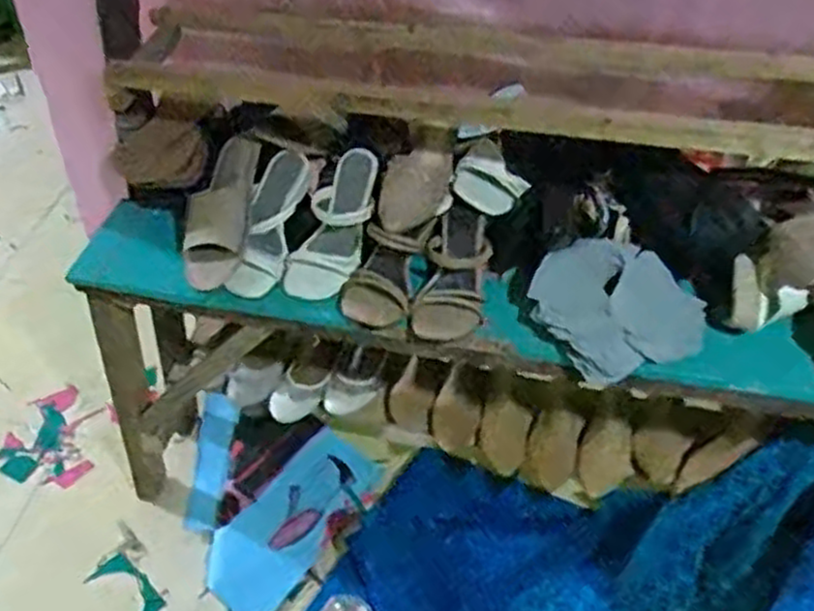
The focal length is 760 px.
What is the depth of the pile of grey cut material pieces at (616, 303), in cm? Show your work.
Endpoints: (530, 315), (705, 315)
Real size ≈ 21.3 cm
Size in pixels = 705 - 530 = 175 px
Distance = focal length · real size / size in pixels = 760 · 21.3 / 175 = 92.5 cm
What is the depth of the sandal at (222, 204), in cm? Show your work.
Endpoints: (233, 136), (204, 291)
Real size ≈ 21.8 cm
Size in pixels = √((233 - 204)² + (291 - 136)²) = 158 px
Distance = focal length · real size / size in pixels = 760 · 21.8 / 158 = 104.9 cm
